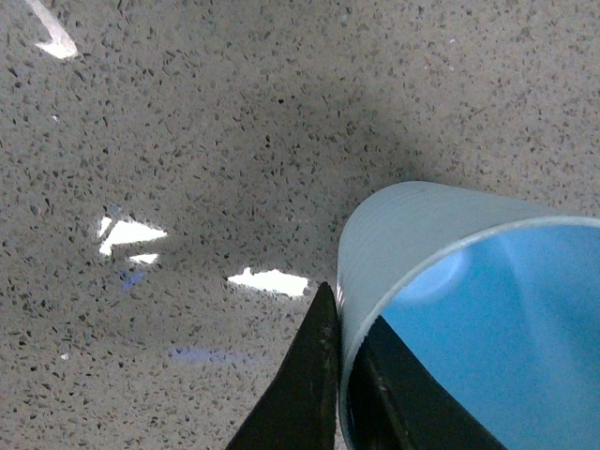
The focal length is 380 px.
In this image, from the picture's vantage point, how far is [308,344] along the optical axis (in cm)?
7.4

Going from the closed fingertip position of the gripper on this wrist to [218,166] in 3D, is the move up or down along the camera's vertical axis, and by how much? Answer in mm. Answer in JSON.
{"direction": "up", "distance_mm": 43}

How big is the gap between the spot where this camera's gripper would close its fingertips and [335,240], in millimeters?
61

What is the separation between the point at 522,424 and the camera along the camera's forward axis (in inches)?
4.26

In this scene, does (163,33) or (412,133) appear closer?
(163,33)

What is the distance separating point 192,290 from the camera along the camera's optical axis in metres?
0.152

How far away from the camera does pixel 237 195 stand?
0.488ft

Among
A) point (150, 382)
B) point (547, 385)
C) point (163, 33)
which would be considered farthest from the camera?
point (150, 382)

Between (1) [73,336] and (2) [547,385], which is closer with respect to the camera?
(2) [547,385]

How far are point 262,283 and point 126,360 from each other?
0.063 m

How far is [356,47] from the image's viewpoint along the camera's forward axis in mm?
149

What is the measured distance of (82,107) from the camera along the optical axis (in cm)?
13.1

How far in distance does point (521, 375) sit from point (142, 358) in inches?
5.46

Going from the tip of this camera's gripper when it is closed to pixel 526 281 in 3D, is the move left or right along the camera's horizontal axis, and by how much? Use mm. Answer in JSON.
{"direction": "right", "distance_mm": 68}

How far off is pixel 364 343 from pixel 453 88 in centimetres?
13.0

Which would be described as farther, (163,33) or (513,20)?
(513,20)

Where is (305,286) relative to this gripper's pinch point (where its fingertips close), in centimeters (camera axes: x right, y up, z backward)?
(-0.8, -0.6, -6.1)

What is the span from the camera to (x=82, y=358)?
0.479ft

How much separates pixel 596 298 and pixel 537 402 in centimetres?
3.5

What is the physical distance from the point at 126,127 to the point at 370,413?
0.406 ft

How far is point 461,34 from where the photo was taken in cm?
15.7

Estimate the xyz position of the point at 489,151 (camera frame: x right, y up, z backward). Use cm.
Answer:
(8.5, 3.5, -16.6)

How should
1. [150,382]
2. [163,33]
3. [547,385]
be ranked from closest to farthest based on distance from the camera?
[547,385] < [163,33] < [150,382]

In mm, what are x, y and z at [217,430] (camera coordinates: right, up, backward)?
(-36, -89, -165)

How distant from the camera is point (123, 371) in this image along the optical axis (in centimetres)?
15.1

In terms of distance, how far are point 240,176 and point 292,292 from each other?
5.4 cm

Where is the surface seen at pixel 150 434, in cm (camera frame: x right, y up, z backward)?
(-6.3, -8.7, -15.8)
